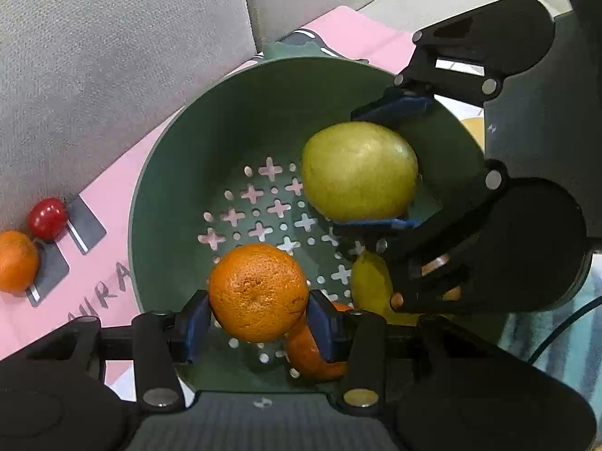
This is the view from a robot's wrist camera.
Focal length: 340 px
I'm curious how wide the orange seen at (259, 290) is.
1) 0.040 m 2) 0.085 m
1) 0.040 m
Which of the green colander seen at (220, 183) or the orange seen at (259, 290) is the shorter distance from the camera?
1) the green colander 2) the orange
2) the orange
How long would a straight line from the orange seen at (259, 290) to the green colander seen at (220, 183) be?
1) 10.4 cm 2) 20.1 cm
1) 10.4 cm
